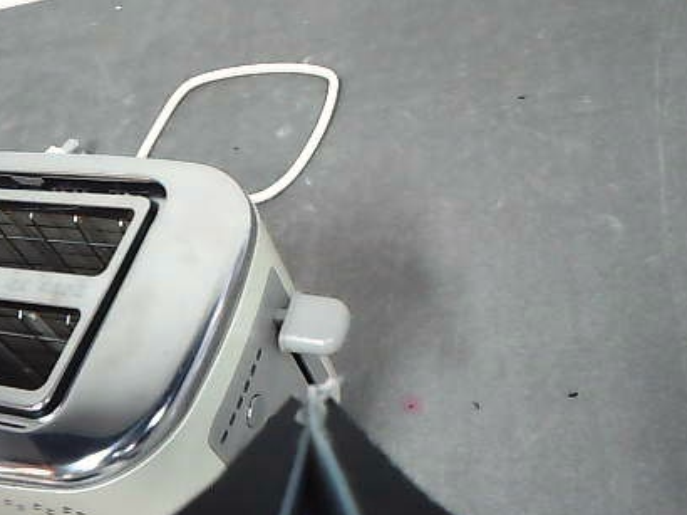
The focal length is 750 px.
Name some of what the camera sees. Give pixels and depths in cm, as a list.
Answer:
- button [314, 322]: 32.4 cm

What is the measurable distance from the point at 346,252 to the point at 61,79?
374 mm

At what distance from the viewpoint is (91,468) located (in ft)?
0.838

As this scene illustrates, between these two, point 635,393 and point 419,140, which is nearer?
point 635,393

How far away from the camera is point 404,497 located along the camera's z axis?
3.71 inches

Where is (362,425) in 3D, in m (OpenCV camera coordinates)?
(0.011, 0.097, 0.434)

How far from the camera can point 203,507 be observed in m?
0.089

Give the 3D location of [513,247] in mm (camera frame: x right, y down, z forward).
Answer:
(108, -6, 482)

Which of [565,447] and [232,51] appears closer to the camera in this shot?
[565,447]

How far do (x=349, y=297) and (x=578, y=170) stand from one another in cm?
17.5

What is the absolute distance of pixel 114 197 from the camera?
32.8cm

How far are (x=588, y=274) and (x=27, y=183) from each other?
1.042ft

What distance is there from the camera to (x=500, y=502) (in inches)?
15.43

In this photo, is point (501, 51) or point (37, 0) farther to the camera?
point (37, 0)

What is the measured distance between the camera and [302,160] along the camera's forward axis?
570mm

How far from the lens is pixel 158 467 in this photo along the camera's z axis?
10.44 inches

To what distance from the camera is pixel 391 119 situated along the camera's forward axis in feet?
1.898

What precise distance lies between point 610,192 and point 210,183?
0.933 ft
